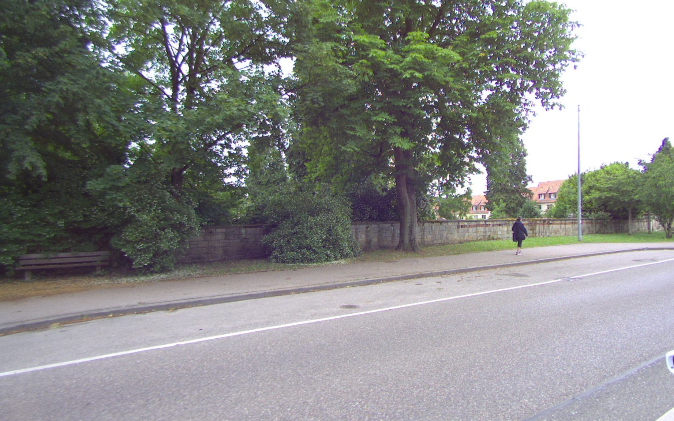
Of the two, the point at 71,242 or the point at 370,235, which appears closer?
the point at 71,242

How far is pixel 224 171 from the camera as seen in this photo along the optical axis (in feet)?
52.3

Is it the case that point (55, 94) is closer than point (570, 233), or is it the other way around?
point (55, 94)

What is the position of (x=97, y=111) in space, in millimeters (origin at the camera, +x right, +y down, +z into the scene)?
(-5599, -2223, 8375)

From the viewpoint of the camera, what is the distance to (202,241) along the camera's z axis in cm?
1342

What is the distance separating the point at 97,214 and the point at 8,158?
241 centimetres

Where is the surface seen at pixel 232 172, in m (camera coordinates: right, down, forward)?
(-4.72, -1.65, 16.17)

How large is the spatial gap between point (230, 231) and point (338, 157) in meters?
9.70

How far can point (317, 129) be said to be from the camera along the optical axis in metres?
13.4

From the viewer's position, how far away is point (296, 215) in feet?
43.0

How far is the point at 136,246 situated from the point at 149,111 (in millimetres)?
3522

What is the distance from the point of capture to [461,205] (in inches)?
2612

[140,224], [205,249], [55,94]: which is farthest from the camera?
[205,249]

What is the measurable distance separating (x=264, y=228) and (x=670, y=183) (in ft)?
90.9

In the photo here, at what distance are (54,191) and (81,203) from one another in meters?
1.02

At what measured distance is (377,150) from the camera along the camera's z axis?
21.5 metres

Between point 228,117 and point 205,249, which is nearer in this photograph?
point 228,117

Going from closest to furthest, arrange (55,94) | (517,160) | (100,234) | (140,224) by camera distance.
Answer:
(55,94)
(140,224)
(100,234)
(517,160)

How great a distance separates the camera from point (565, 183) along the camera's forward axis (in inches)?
1477

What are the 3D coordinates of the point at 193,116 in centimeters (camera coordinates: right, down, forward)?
(-375, -235, 936)

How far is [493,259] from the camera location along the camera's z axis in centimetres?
1279

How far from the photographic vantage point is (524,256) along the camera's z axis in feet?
44.9

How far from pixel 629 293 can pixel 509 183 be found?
185 feet
